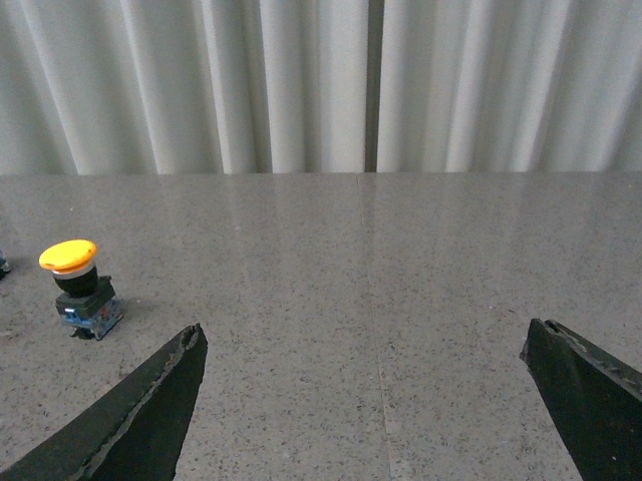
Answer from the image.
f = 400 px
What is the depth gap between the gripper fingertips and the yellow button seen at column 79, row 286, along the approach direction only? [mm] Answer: 174mm in the pointing direction.
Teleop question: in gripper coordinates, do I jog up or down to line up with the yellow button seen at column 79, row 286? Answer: You'd move down.
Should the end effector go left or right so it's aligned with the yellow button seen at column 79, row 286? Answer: Left!
